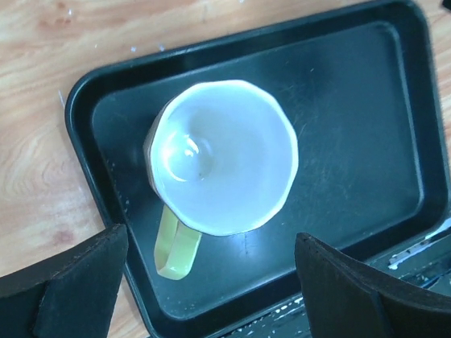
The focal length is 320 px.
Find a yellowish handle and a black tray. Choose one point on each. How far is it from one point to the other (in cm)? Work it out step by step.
Yellowish handle: at (178, 241), depth ≈ 18.1 cm
Black tray: at (348, 72), depth ≈ 30.7 cm
Difference across the image ≈ 21.3 cm
Depth difference = 30.7 − 18.1 = 12.6 cm
Total distance = √(difference across the image² + depth difference²) = √(21.3² + 12.6²) = 24.7 cm
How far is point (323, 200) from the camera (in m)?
0.32
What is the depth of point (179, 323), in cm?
28.8
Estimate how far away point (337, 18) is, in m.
0.28
